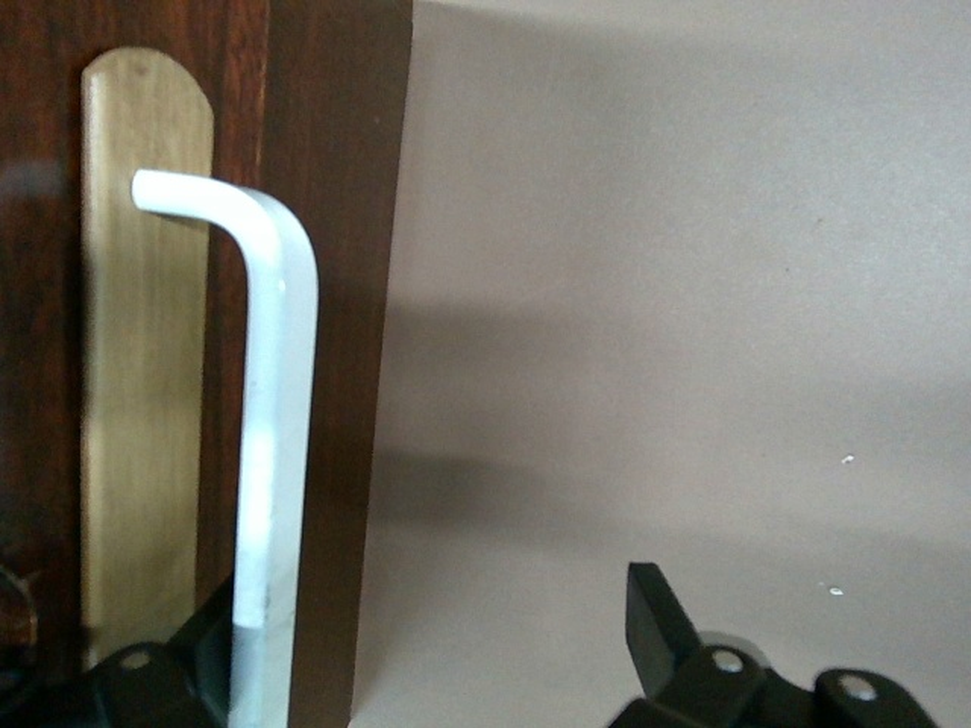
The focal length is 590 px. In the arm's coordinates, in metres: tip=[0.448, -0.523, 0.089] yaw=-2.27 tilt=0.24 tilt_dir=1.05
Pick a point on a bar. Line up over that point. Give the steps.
Bar: at (275, 455)
Spot straight below the gripper: (522, 479)
Offset right in the image ≈ -0.021 m
Offset up in the image ≈ 0.052 m
Image right, in the arm's axes = (cos(yaw), sin(yaw)) = (cos(-2.27), sin(-2.27)) = (-0.644, -0.765)
Image up, in the arm's axes = (-sin(yaw), cos(yaw)) = (0.765, -0.644)
Move = offset right · image right + offset up · image up = -0.021 · (-0.644, -0.765) + 0.052 · (0.765, -0.644) = (0.053, -0.017) m
Target = tip + move = (0.448, -0.523) + (0.053, -0.017) = (0.501, -0.540) m
Distance to move = √(0.053² + (-0.017)²) = 0.056 m
Lined up already (within 0.02 m)? 0.056 ≥ 0.02, so no
